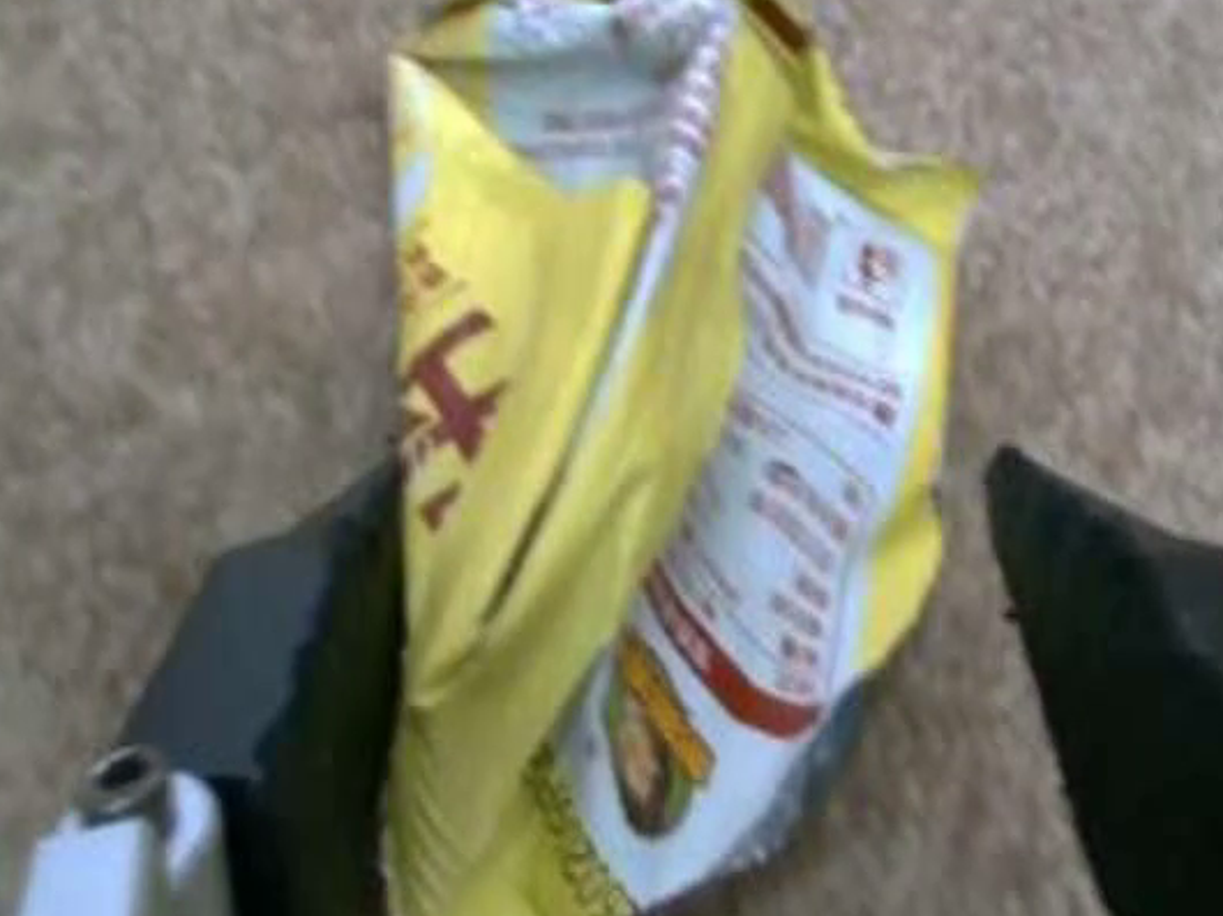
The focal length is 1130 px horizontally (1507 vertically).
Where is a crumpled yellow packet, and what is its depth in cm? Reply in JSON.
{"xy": [670, 471], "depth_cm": 11.5}
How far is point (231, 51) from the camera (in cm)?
14.8
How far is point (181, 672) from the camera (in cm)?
8.7
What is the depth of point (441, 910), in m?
0.107
